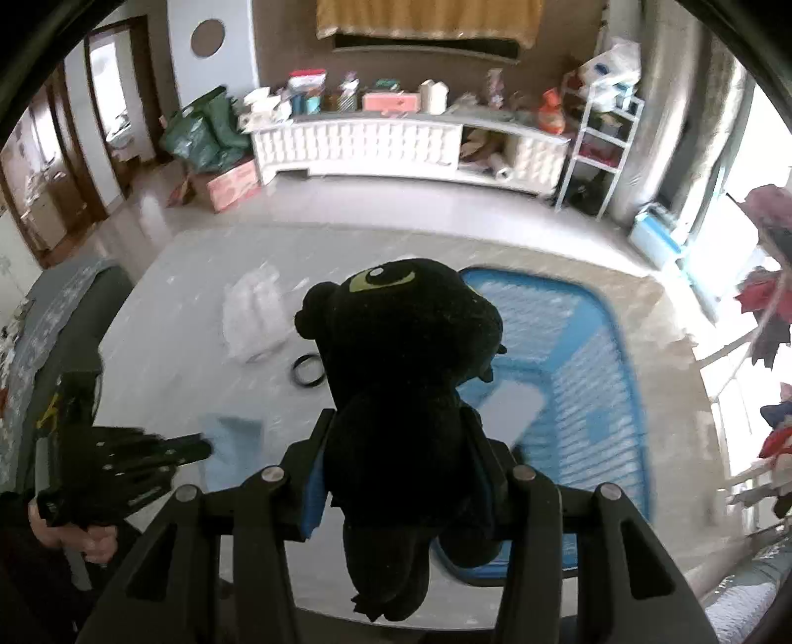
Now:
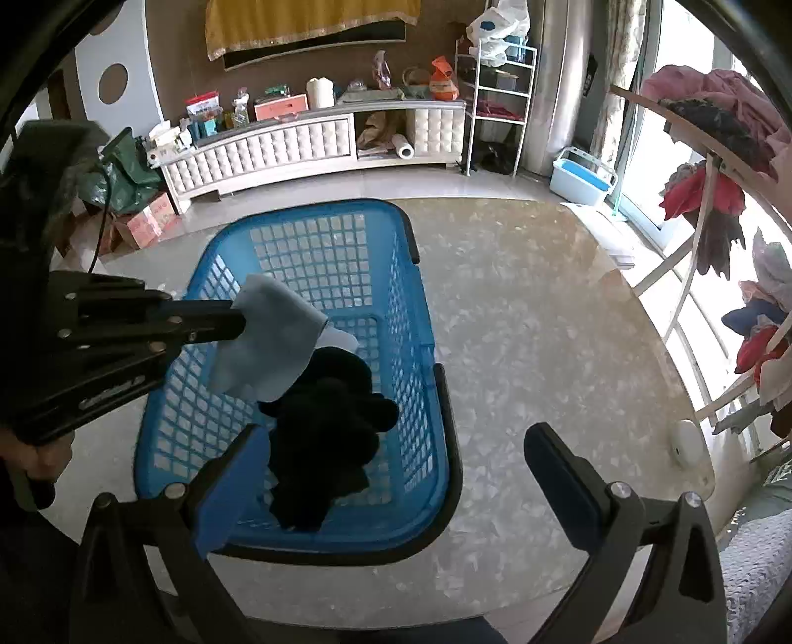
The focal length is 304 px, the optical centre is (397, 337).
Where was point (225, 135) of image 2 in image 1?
[328, 117]
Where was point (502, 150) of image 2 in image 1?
[589, 190]
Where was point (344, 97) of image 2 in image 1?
[455, 107]
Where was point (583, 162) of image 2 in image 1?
[663, 220]
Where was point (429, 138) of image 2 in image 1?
[528, 166]
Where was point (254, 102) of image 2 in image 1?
[364, 91]
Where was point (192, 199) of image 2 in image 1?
[278, 172]
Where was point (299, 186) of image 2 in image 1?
[393, 185]
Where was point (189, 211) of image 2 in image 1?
[272, 183]
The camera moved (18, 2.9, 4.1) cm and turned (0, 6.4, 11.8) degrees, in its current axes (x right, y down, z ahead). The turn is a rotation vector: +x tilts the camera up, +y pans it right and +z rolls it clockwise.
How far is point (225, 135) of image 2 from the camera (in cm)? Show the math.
In image 1: (328, 117)
Lens distortion: too large to triangulate
Depth ≈ 111.5 cm
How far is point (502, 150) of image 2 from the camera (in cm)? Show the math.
In image 1: (589, 190)
Lens distortion: too large to triangulate
Depth ≈ 147.1 cm
